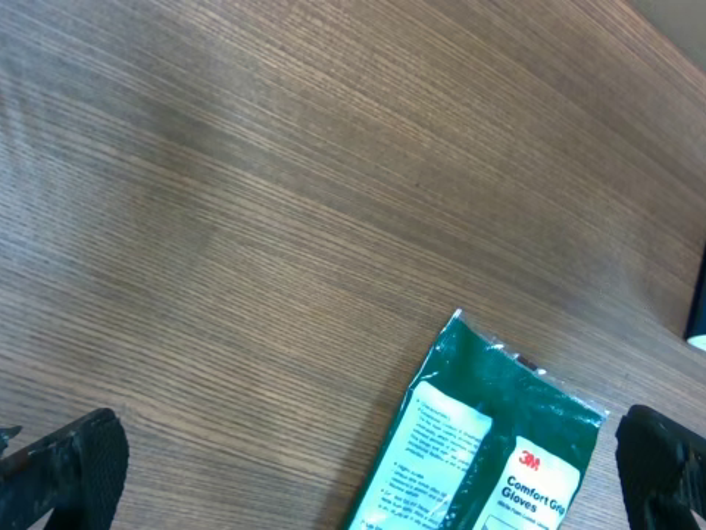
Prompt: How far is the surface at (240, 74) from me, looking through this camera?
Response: 251 millimetres

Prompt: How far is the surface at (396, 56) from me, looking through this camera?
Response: 280 millimetres

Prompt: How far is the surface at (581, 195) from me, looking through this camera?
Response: 322 millimetres

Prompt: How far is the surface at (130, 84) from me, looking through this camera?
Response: 233 millimetres

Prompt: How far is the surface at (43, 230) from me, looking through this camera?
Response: 220 millimetres

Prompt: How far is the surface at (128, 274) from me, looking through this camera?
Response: 230 millimetres

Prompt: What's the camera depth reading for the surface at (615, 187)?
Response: 332 millimetres

